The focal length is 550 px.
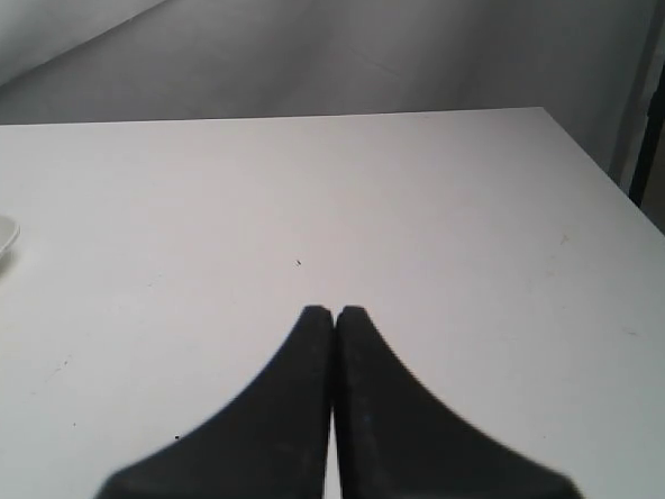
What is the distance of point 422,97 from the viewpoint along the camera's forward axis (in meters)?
0.832

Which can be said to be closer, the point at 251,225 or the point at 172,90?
the point at 251,225

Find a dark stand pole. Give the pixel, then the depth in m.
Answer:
[655, 97], 0.769 m

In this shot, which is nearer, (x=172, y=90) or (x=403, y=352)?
(x=403, y=352)

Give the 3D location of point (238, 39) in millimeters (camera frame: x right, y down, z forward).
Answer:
(-133, -297, 773)

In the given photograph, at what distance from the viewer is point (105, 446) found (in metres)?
0.305

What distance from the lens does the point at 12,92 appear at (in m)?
0.805

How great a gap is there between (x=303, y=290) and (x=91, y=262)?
0.554 ft

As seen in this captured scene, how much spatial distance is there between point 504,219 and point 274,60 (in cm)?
46.5

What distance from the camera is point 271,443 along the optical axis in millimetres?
66

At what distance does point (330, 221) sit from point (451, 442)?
409 mm

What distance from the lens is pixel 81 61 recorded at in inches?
30.77

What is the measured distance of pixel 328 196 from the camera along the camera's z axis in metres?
0.506

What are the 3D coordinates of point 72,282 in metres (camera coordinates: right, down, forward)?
(-0.192, 0.024, 0.411)

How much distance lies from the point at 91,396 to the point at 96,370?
0.020 m

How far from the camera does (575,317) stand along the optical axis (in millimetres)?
381

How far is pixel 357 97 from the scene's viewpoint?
82.9cm

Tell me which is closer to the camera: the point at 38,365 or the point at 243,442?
the point at 243,442
